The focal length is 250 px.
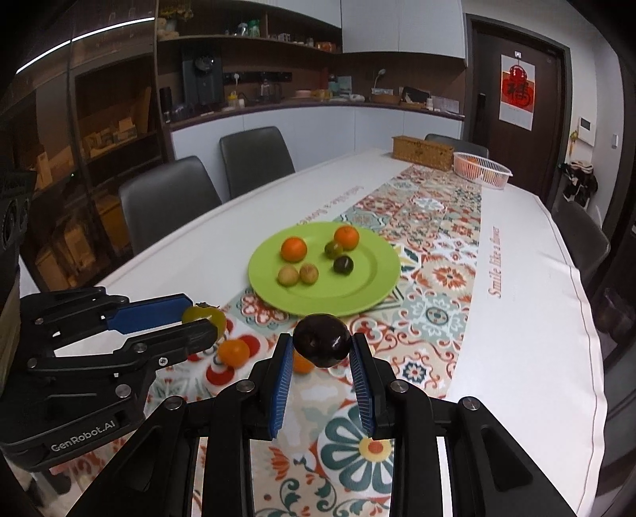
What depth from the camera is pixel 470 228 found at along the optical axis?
0.466 meters

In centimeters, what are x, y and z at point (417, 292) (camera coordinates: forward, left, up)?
(32.3, -13.4, -2.6)

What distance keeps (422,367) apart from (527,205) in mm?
819

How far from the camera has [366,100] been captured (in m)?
1.804

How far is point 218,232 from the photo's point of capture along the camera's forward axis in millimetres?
475

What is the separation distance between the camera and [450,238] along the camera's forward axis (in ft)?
1.425

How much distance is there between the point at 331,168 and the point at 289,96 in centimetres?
132.3

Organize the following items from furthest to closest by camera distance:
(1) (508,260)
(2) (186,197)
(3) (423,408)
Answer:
(2) (186,197), (1) (508,260), (3) (423,408)

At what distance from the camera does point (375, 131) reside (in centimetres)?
176.9

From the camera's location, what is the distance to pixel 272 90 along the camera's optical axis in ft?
4.431

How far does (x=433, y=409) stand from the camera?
0.210 ft

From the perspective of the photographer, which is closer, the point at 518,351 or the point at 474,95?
the point at 518,351

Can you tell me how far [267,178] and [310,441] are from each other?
115.3cm

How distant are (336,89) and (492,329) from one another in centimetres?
246.5

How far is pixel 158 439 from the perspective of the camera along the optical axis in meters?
0.048

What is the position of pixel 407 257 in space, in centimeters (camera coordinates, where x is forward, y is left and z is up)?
(38.4, -14.0, 2.6)

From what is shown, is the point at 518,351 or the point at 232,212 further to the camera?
the point at 232,212
